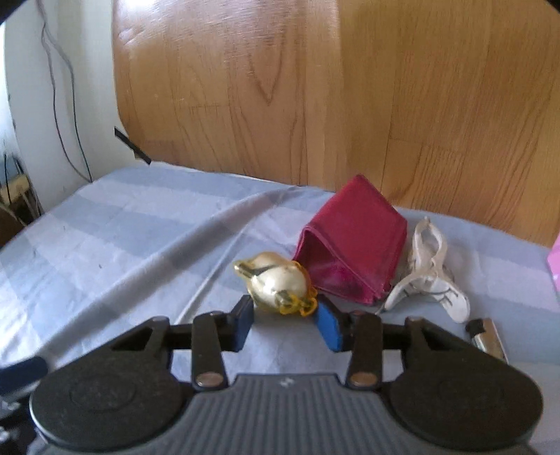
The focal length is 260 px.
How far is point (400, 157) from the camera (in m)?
0.24
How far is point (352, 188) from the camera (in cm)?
19.5
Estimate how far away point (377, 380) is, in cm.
5.5
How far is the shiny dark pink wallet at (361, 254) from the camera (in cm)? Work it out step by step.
True size ≈ 6.7 cm
Opposite edges: (319, 210), (390, 284)
Apparent size = sqrt((390 - 319)^2 + (284 - 210)^2) = 103 px
Distance = focal length * true size / apparent size = 260 * 6.7 / 103 = 16.9 cm
